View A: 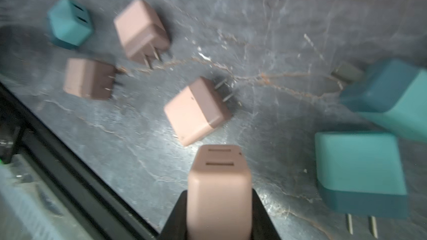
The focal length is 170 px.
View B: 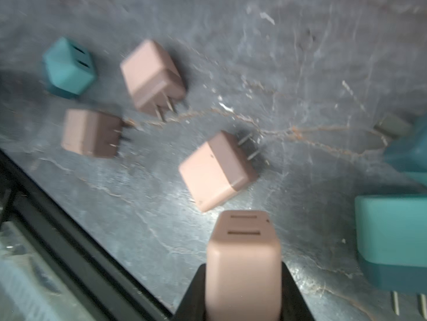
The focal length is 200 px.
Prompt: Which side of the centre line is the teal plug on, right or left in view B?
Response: left

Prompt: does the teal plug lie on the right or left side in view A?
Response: left

